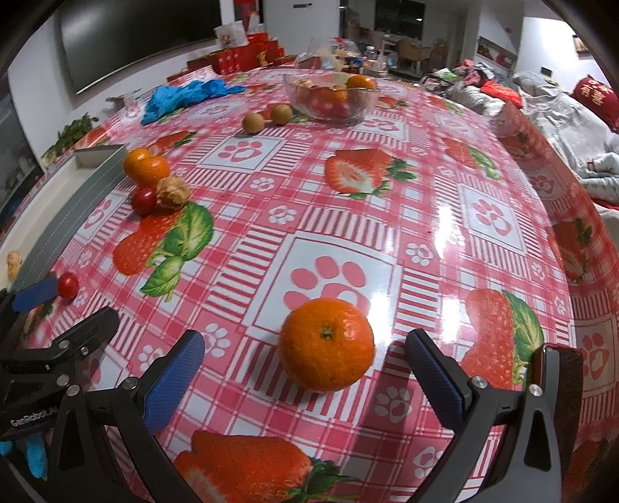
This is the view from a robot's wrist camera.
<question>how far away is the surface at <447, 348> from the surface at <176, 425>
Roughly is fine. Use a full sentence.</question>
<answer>In the real scene, the surface at <176, 425> and the surface at <447, 348> are separated by 15 cm, point to point.</answer>
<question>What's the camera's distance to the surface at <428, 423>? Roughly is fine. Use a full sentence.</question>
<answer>The surface at <428, 423> has a depth from the camera of 9 cm.</answer>
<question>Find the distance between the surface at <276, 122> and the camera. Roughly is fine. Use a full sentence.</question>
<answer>The distance between the lens and the surface at <276, 122> is 24 cm.</answer>
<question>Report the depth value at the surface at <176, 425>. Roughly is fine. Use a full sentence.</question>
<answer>The distance from the camera to the surface at <176, 425> is 9 cm.</answer>
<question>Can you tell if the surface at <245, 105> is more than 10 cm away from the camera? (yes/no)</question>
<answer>yes</answer>
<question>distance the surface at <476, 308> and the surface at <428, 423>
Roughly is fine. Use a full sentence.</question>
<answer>Measured in 3D, the distance from the surface at <476, 308> to the surface at <428, 423> is 8 cm.</answer>
